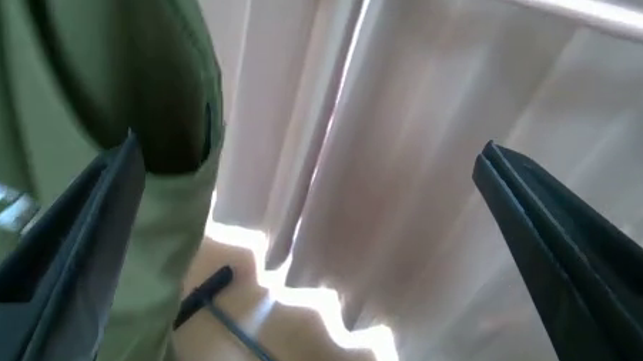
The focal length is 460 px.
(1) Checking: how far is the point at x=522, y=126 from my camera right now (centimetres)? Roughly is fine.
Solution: 68 cm
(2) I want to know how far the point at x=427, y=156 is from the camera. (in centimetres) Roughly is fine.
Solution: 78 cm
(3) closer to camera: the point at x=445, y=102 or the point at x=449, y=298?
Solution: The point at x=445, y=102
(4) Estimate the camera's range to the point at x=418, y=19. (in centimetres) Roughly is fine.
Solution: 65 cm
